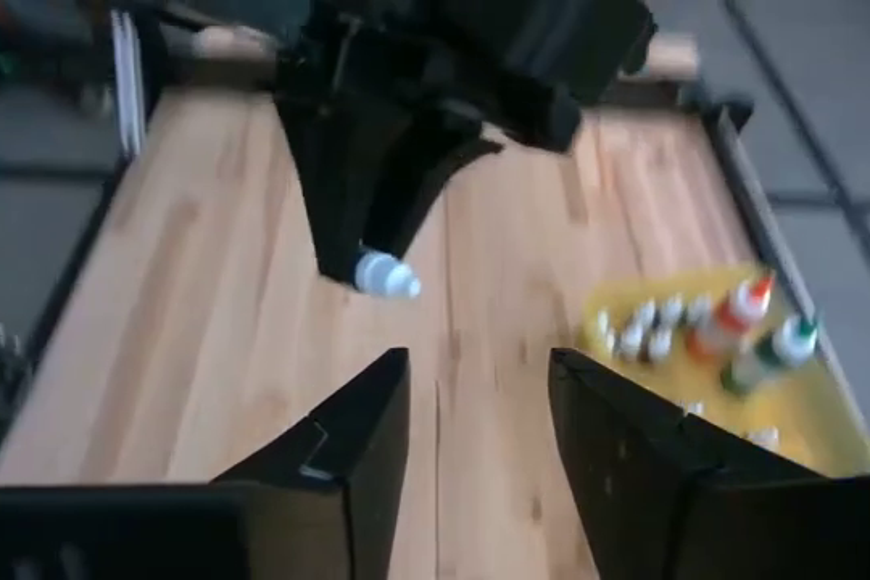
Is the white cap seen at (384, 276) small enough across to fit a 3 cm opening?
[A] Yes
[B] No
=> A
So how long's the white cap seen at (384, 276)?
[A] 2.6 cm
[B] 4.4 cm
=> A
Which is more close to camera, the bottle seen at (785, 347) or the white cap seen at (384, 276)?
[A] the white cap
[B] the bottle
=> A
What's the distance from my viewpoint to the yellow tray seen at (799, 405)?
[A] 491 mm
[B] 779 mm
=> A
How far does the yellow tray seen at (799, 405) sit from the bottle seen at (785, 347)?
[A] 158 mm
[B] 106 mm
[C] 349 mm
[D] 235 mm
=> B
